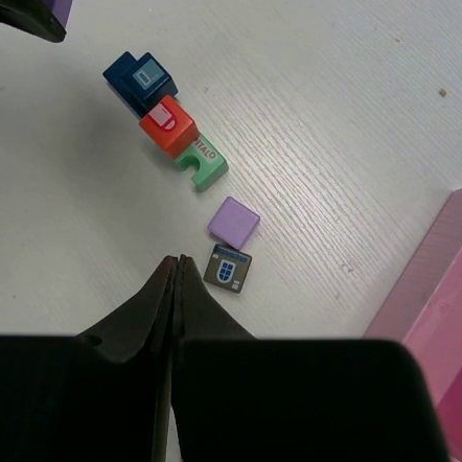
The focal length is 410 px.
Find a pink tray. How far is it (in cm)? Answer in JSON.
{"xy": [458, 306], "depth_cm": 30.2}
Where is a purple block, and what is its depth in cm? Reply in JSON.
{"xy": [234, 221], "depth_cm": 30.4}
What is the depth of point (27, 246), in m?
0.36
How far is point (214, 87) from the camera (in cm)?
34.6
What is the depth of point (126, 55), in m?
0.34
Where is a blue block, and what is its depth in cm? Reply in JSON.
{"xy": [141, 82], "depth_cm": 30.7}
